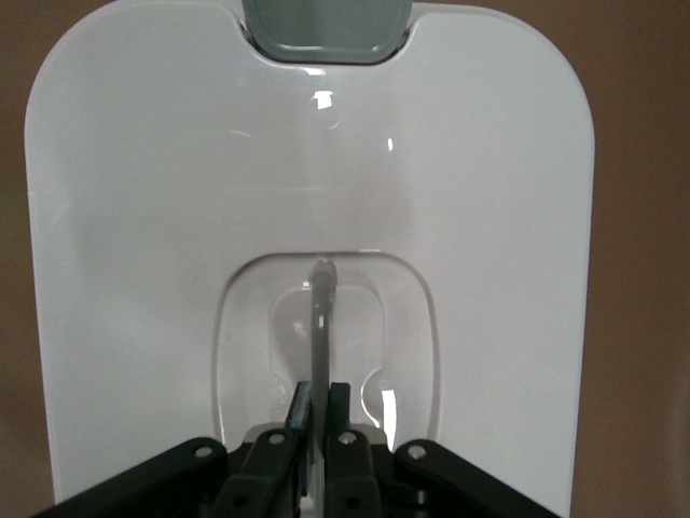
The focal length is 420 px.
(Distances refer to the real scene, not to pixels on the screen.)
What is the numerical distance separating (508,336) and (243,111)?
5.82 inches

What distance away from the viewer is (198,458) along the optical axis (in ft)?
0.35

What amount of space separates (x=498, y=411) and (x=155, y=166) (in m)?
0.18

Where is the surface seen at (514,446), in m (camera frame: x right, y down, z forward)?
(0.077, 0.084, 0.191)

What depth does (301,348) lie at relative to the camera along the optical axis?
180 millimetres

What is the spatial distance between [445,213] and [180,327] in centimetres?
12.1

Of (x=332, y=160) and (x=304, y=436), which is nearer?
(x=304, y=436)

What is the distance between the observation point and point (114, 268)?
166 mm

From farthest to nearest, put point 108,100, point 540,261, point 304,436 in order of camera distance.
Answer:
point 540,261 → point 108,100 → point 304,436

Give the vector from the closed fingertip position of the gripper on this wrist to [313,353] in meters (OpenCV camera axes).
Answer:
(-0.004, -0.026, 0.005)

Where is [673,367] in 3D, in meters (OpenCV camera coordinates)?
(0.393, 0.126, 0.501)

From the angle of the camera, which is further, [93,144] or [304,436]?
[93,144]

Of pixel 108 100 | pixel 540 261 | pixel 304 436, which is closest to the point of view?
pixel 304 436

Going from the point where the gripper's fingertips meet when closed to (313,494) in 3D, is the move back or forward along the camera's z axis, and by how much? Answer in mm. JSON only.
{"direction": "back", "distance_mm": 22}

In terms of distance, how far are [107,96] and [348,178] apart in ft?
0.32

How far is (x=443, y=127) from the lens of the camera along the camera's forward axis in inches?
6.85

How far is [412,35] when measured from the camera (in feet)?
0.55

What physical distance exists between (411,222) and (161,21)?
0.12m

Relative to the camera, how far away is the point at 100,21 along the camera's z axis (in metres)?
0.15

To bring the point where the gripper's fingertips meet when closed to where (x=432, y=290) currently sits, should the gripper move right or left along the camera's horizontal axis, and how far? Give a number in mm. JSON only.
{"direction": "right", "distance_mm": 47}

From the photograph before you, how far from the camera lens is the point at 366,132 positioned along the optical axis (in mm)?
170

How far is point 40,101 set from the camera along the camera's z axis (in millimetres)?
154

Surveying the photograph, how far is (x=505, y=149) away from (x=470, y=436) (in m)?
0.13

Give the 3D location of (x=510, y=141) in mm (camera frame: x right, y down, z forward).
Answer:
(70, -52, 178)

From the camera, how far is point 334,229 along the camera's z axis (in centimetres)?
17.4

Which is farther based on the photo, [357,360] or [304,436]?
[357,360]

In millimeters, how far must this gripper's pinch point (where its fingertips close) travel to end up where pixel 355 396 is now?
26
